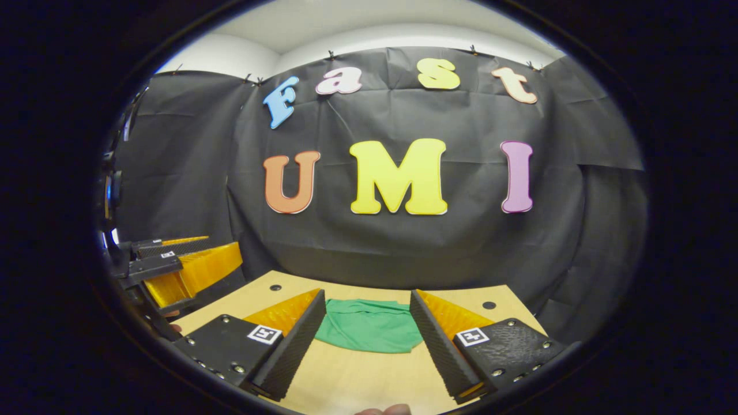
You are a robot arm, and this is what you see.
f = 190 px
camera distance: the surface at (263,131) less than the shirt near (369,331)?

nope

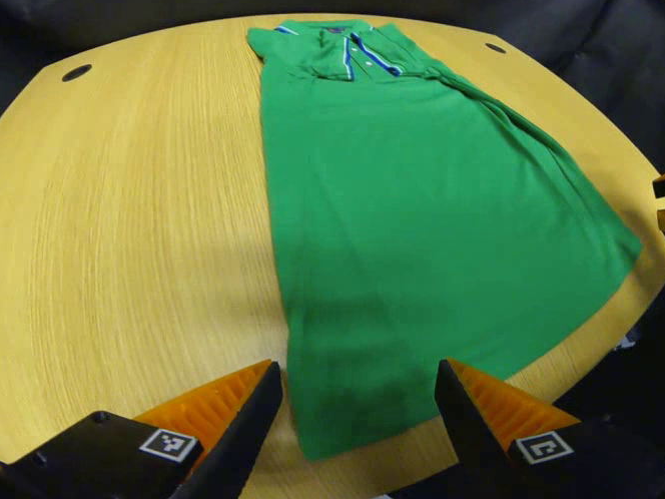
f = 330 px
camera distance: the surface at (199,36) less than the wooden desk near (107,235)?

nope

